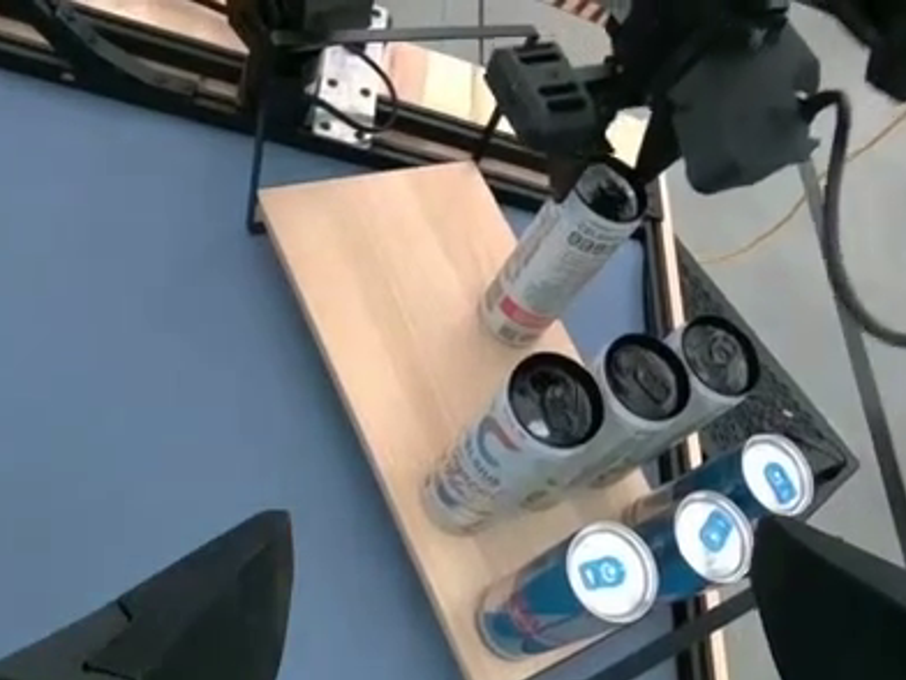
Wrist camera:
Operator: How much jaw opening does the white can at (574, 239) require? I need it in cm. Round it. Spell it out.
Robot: five centimetres
